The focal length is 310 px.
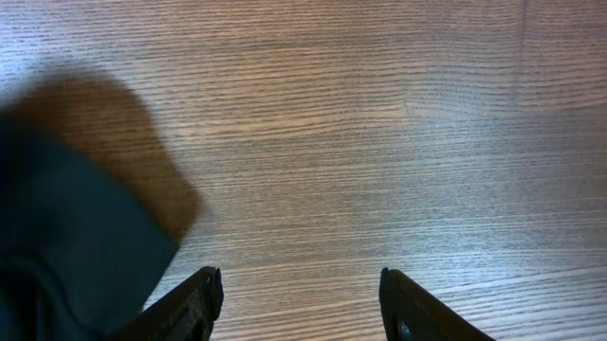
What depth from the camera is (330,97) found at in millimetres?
189

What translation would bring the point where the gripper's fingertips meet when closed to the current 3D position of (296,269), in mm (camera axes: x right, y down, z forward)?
(-3, 32, 112)

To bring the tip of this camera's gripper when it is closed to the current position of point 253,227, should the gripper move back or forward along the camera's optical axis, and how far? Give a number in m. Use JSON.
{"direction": "forward", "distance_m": 0.104}

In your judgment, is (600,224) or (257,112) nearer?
(257,112)

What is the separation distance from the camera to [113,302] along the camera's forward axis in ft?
0.648

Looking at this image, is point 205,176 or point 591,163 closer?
point 205,176

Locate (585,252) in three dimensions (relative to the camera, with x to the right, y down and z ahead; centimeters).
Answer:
(21.2, 6.2, 22.7)

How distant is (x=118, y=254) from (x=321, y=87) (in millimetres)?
165

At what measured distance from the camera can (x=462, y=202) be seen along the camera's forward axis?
8.26 inches

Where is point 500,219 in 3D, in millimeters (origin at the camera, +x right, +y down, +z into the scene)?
(141, 35, 215)

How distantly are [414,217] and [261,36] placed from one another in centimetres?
15.2

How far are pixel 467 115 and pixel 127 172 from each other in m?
0.217

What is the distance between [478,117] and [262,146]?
0.142m

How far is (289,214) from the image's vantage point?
19.9 cm

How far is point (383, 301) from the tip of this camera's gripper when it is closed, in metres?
0.026

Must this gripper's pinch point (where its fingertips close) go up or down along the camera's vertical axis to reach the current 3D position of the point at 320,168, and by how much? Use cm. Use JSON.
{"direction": "up", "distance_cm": 3.6}

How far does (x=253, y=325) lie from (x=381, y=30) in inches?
8.25

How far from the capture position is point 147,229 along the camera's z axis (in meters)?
0.191

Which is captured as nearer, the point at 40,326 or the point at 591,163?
the point at 40,326

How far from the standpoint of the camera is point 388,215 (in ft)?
0.676

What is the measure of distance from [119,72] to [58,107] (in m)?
0.041

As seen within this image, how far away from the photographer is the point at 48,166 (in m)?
0.179

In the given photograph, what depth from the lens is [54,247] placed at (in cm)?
18.8

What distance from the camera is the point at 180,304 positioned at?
6.7 cm

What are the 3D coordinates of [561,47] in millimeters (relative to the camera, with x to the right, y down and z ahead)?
(170, -79, 198)
